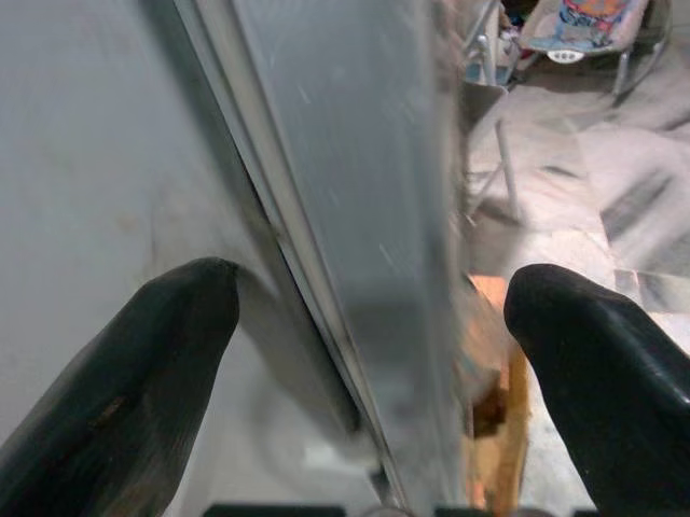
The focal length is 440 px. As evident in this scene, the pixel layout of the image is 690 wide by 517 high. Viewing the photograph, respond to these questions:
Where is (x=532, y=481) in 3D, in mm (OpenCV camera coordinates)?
(316, 377, 742)

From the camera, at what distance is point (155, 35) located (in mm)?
67

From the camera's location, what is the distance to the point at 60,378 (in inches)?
2.48

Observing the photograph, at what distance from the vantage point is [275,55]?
0.07m

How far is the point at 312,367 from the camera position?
5.05 inches

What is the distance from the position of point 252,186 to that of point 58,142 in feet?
0.12

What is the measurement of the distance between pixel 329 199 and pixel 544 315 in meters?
0.05

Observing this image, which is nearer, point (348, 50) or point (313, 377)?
point (348, 50)

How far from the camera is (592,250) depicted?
3.258 ft

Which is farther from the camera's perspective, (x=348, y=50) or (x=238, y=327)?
(x=238, y=327)

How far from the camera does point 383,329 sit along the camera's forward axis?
0.380 feet

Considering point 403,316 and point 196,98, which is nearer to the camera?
point 196,98

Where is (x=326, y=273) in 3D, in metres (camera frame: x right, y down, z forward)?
(-0.005, 0.003, 0.098)

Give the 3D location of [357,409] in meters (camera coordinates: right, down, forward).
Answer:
(0.004, 0.054, 0.158)

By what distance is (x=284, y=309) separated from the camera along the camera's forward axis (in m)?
0.11

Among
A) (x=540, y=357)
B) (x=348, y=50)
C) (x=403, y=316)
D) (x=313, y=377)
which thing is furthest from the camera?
(x=313, y=377)

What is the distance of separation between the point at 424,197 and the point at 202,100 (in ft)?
0.14

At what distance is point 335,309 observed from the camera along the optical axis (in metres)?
0.11

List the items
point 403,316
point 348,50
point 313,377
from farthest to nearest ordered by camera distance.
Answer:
point 313,377
point 403,316
point 348,50

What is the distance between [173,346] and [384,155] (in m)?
0.05

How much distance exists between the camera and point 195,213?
92 mm

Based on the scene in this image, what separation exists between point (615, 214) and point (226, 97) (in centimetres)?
118.0
